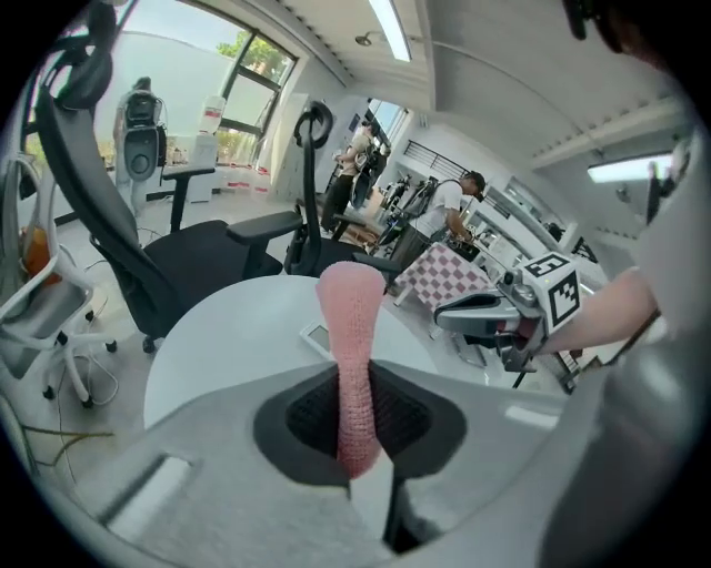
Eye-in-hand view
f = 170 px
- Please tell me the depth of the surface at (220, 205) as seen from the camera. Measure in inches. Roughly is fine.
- Approximately 70 inches.
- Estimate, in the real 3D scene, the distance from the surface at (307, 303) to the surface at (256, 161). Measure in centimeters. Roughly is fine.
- The distance is about 348 centimeters.
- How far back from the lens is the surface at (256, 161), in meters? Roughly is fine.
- Estimated at 2.41 meters.
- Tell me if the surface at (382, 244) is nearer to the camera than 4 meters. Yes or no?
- Yes
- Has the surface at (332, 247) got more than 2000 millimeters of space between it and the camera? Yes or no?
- No
